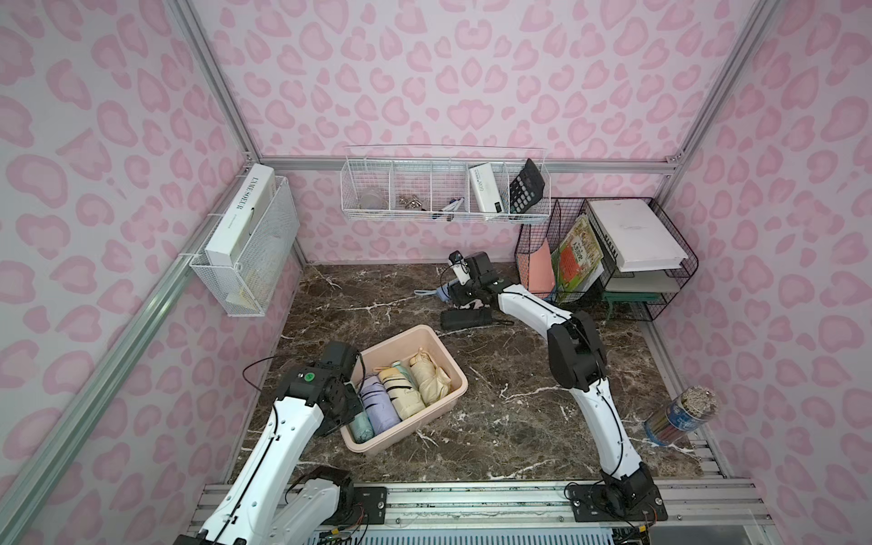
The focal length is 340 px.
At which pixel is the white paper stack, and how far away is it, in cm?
(636, 235), 95.9 cm
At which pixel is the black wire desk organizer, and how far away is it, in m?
(642, 295), 0.992 m
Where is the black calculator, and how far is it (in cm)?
(527, 187), 93.1 cm
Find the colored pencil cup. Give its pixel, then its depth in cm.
(669, 422), 75.9 cm
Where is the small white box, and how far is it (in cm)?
(489, 197), 94.1 cm
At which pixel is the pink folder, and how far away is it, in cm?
(542, 270), 114.2 cm
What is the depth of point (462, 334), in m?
1.042
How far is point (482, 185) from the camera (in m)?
0.928
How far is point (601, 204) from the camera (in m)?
1.063
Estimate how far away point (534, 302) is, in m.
0.721
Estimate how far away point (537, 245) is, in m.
1.218
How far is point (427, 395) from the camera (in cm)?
84.9
